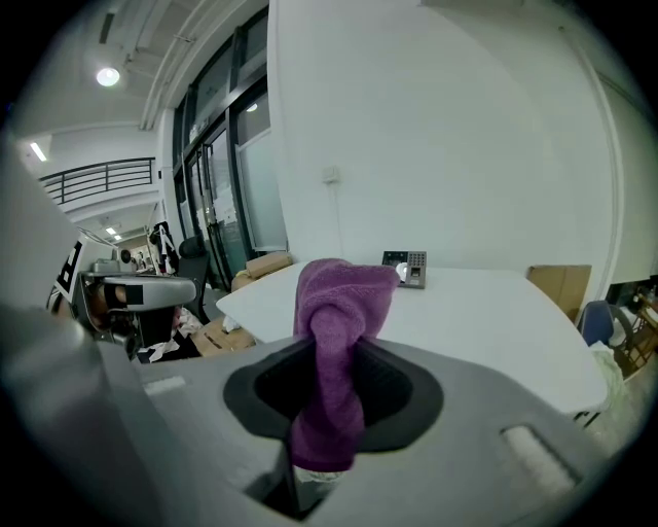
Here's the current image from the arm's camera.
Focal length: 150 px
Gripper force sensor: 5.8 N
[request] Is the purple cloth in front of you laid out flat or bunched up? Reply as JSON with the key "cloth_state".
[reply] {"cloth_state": "bunched up"}
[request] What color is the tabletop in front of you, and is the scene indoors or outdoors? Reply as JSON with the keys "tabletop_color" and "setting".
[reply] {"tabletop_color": "white", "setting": "indoors"}
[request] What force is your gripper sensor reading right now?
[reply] My gripper force sensor reads 5.8 N.
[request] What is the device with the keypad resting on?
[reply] On the white table
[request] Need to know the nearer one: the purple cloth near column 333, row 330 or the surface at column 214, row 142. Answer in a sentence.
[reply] Weighing the purple cloth near column 333, row 330 against the surface at column 214, row 142 for camera distance, the nearer is the purple cloth near column 333, row 330.
